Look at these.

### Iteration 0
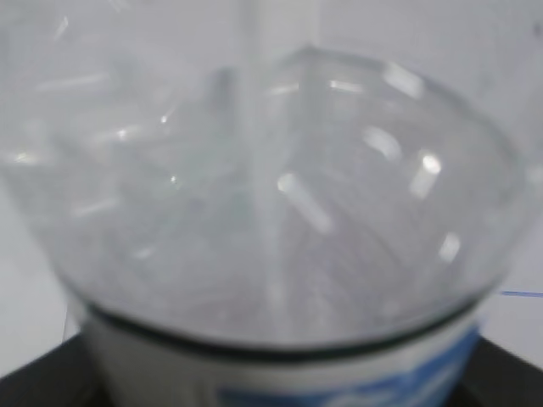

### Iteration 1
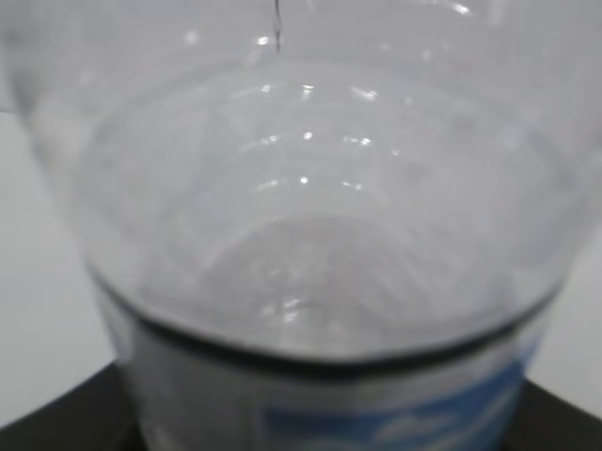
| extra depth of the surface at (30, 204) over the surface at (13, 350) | 0.136 metres |
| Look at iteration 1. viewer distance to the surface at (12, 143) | 0.538 metres |
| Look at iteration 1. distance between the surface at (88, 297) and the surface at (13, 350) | 0.057 metres |
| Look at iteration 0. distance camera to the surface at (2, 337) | 0.402 metres |
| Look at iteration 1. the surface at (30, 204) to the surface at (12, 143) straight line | 0.146 metres |
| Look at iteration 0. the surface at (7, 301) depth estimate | 0.407 metres |
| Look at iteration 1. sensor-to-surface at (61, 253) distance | 0.382 metres |
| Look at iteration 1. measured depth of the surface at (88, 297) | 0.342 metres |
